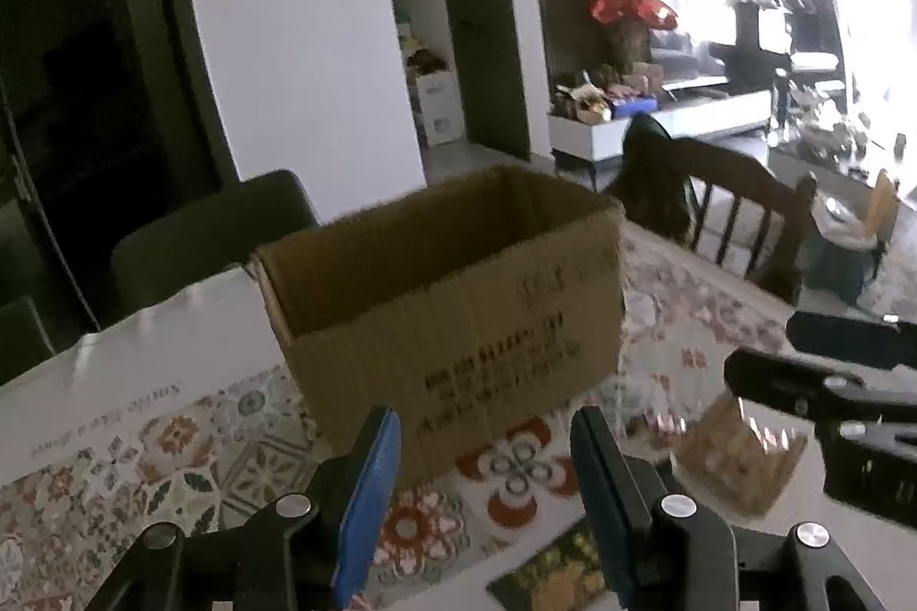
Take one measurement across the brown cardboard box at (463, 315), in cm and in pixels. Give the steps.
Real size ≈ 20.4 cm
Edges: (420, 190), (503, 432)
Size in pixels = sqrt((503 - 420)^2 + (432 - 190)^2) = 256 px
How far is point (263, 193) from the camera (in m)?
0.697
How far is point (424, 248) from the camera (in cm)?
39.9
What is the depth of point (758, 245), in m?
0.598
